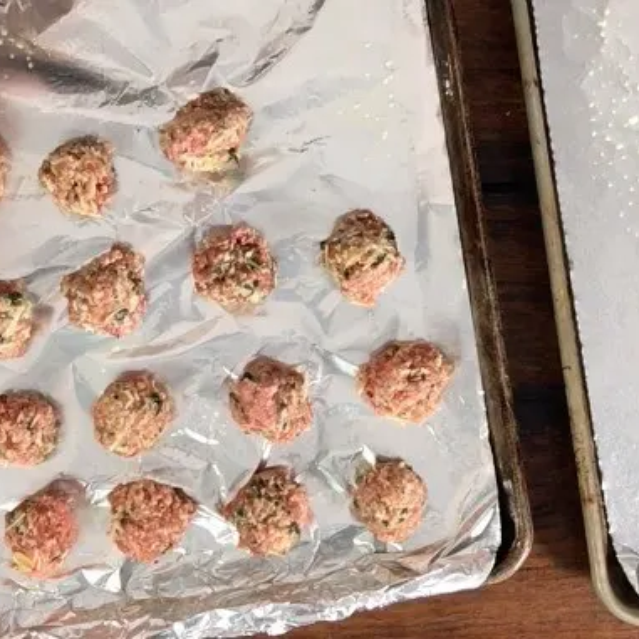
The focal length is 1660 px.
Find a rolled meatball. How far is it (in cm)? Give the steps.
Position in the image: (363, 257)
Edges: (356, 210), (369, 306)
Span in the image = √((369 - 356)² + (306 - 210)²) = 97 px
True span ≈ 4.4 cm
Distance = focal length × true span / span in the image = 1660 × 4.4 / 97 = 75.3 cm
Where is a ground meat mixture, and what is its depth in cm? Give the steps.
Position in the image: (405, 379)
Edges: (359, 391), (451, 368)
Span in the image = √((451 - 359)² + (391 - 368)²) = 95 px
True span ≈ 4.4 cm
Distance = focal length × true span / span in the image = 1660 × 4.4 / 95 = 76.9 cm
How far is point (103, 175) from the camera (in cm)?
76.1
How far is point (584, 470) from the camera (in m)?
0.78
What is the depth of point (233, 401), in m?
0.77
